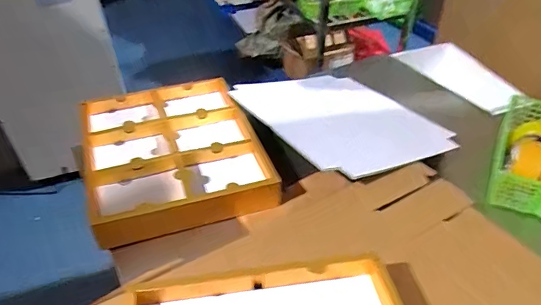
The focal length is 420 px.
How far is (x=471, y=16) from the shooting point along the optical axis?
5.701 ft

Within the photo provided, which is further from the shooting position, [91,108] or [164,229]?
[91,108]

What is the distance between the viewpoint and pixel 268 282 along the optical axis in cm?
62.8

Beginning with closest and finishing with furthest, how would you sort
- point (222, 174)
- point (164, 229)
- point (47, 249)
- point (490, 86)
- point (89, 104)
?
point (164, 229), point (222, 174), point (89, 104), point (490, 86), point (47, 249)

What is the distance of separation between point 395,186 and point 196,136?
0.472 meters

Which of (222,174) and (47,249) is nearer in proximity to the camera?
(222,174)

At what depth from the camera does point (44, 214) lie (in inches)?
70.25

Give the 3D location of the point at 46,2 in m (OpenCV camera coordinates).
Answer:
(-0.738, -0.490, 1.388)

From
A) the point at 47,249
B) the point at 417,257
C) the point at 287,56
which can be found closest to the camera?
the point at 417,257

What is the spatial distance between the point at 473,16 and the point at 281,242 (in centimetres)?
144.1

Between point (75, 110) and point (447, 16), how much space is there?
1.461 metres

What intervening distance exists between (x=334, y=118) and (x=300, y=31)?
4.627ft

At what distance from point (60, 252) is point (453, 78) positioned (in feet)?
5.965

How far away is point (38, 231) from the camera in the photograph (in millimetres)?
1786

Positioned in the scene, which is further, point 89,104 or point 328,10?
point 328,10

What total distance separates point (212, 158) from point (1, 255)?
1.397m

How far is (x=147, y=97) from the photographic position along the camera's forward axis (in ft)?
3.734

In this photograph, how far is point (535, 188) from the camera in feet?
2.806

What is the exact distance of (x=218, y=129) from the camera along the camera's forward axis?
1.039 m

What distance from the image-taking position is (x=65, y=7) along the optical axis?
140.3 cm

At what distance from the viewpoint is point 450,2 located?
170.3 cm

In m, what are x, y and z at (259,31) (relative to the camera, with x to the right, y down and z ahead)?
(-0.065, -0.668, 2.368)

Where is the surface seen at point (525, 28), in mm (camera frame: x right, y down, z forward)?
(1047, -506, 1788)
